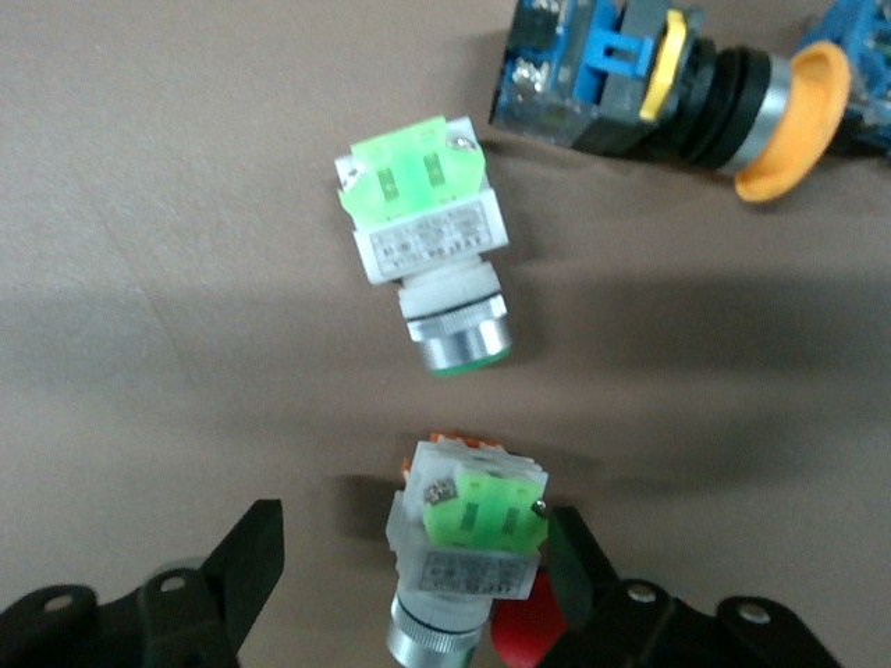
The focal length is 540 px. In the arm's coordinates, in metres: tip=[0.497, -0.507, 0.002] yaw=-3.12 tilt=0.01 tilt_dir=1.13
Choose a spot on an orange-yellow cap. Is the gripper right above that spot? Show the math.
Orange-yellow cap: at (822, 70)
Where the gripper would land: (415, 543)
Gap right in the picture ≈ 0.102 m
Gap up in the picture ≈ 0.127 m
Picture right, in the arm's axes = (cos(yaw), sin(yaw)) = (cos(-3.12), sin(-3.12)) = (-1.000, -0.022)
Picture up, in the arm's axes = (-sin(yaw), cos(yaw)) = (0.022, -1.000)
Move = gap right · picture right + gap up · picture up = 0.102 · (-1.000, -0.022) + 0.127 · (0.022, -1.000) = (-0.099, -0.129) m
New position = tip + move = (0.497, -0.507) + (-0.099, -0.129) = (0.398, -0.636) m
Length of the move = √((-0.099)² + (-0.129)²) = 0.163 m
Lined up (within 0.02 m)? 0.163 ≥ 0.02, so no
